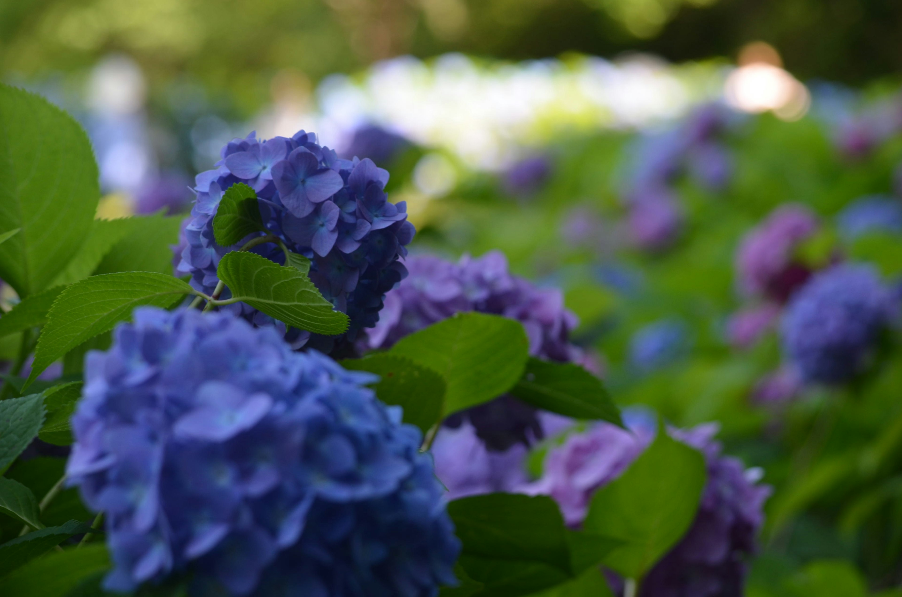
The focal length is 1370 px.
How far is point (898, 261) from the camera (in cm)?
173.8
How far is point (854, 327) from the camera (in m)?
1.42
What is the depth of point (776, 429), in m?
1.74
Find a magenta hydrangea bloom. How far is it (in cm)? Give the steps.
Pixel: (775, 253)
Edge pixels: (755, 294), (798, 205)
Size in pixels = √((798 − 755)² + (294 − 205)²) = 99 px
Physical size ≈ 13.0 cm
Depth = focal length × physical size / size in pixels = 1370 × 13.0 / 99 = 179.9 cm
